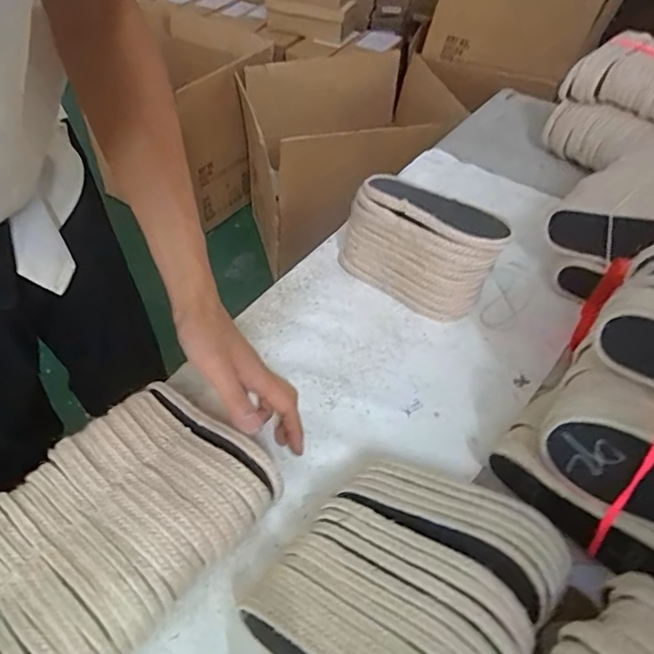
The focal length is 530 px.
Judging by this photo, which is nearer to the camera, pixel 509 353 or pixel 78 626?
pixel 78 626

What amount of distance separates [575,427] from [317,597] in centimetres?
21.8

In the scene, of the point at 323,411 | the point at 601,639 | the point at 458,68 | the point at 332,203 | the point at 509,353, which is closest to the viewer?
the point at 601,639

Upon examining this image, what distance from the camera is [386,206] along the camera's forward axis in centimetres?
58.9

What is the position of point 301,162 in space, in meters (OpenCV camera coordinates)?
(-0.087, -0.493, 1.670)

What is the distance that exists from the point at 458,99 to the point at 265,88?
1.829 ft

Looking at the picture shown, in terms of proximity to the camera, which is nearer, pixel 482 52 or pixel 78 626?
pixel 78 626

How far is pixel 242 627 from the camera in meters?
0.384

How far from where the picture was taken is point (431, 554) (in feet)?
1.180

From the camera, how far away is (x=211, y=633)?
38.0 cm

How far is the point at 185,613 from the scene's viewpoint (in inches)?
15.35

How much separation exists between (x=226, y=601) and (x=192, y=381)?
224 mm

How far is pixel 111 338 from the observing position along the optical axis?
0.668m

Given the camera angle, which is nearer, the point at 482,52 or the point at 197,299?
the point at 197,299

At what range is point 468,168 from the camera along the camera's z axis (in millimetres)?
838

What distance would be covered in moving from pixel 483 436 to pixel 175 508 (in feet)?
0.992

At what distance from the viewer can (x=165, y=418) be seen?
1.451 ft

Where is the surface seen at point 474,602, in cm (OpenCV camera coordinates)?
(9.3, 17.7, 33.3)

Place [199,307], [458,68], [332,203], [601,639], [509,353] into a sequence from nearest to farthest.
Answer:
[601,639] → [199,307] → [509,353] → [458,68] → [332,203]

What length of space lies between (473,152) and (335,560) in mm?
691

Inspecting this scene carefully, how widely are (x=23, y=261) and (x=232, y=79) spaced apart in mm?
1234

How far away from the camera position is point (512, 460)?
0.451 m

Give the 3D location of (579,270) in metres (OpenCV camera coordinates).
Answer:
(0.274, -0.058, 0.628)
